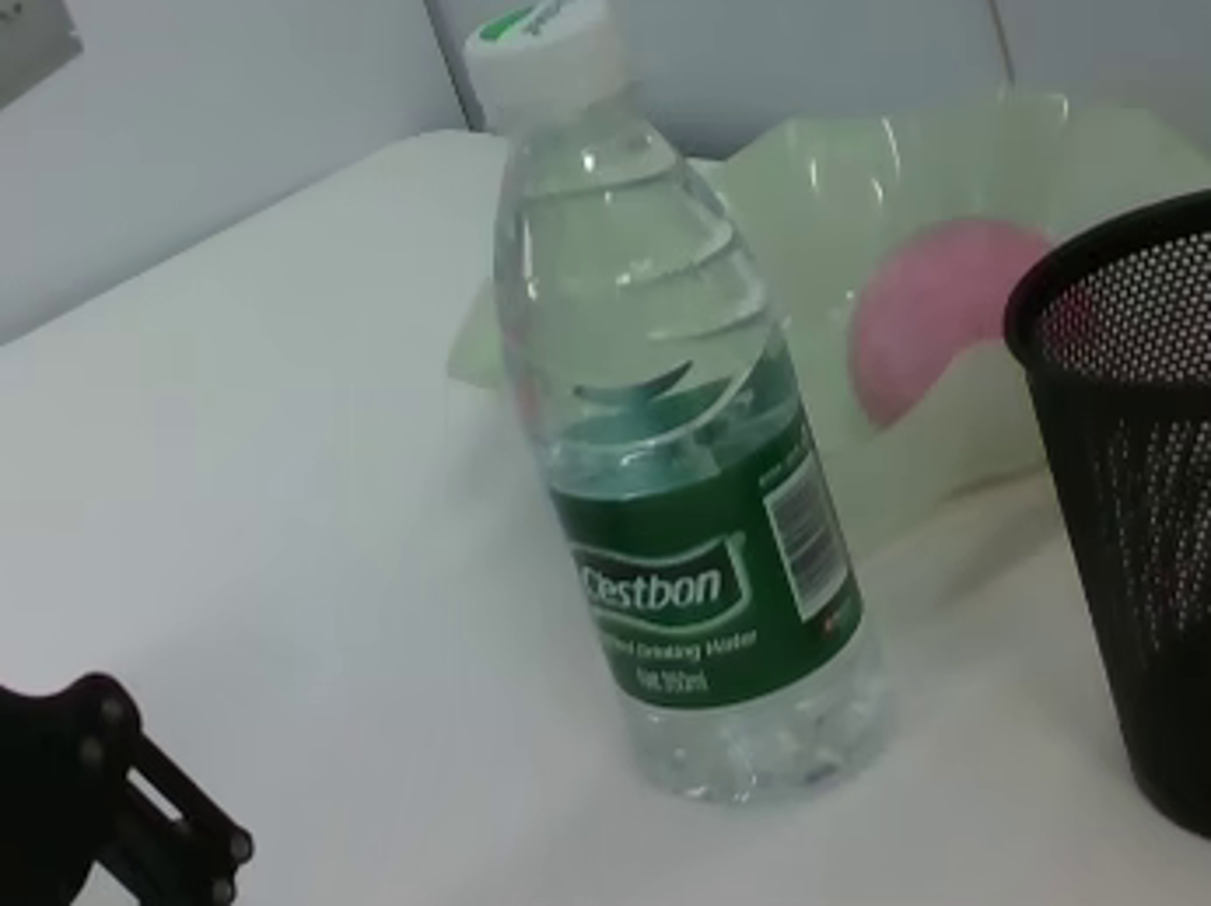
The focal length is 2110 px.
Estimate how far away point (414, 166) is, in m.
0.995
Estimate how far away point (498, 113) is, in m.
0.428
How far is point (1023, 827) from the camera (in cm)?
43.1
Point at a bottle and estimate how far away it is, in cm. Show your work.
Location: (673, 435)
Endpoints: (528, 13), (795, 790)
Size in pixels = sqrt((795 - 528)**2 + (790 - 13)**2) = 822 px
Actual size ~ 17.9 cm
Distance from the camera = focal length * actual size / size in pixels = 2110 * 17.9 / 822 = 45.9 cm
